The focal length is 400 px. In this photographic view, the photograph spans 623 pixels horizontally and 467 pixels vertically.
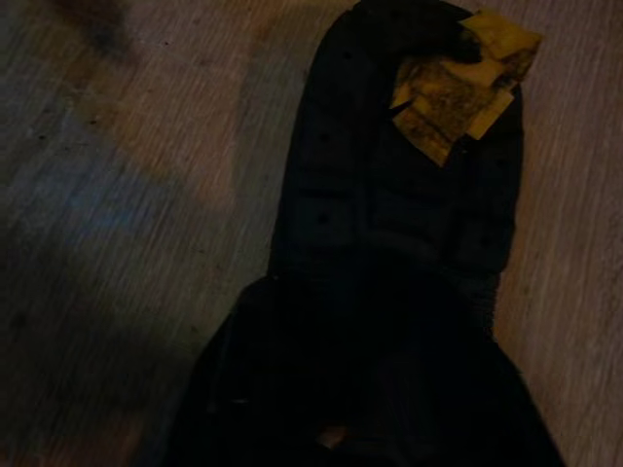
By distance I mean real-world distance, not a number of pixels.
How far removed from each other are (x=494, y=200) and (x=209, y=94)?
9.8 centimetres

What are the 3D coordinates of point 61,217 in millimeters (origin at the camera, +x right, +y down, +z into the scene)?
(-76, -3, 120)

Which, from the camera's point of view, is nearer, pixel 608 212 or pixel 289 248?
pixel 289 248

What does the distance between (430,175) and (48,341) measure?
0.119m

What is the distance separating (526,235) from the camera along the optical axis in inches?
5.54

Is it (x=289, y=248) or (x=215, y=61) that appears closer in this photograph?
(x=289, y=248)

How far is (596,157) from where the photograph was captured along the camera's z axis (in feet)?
0.500

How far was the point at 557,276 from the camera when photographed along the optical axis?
13.9 centimetres

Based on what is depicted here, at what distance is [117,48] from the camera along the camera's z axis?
5.33 inches

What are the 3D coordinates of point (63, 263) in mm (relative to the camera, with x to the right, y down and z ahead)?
(-73, 10, 117)

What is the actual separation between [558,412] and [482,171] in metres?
0.082

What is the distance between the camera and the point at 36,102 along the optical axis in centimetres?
12.9

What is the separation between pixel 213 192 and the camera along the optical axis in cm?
12.7

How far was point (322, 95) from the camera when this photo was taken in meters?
0.119

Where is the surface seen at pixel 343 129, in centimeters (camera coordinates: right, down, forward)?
(0.9, -2.9, 11.9)

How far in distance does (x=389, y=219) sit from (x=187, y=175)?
0.065 metres

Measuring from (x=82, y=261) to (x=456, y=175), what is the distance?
11.3cm

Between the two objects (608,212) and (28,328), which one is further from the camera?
(608,212)

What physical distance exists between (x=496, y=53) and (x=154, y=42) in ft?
0.367

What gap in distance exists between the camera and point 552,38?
165mm

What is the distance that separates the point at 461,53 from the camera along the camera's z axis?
0.119 metres
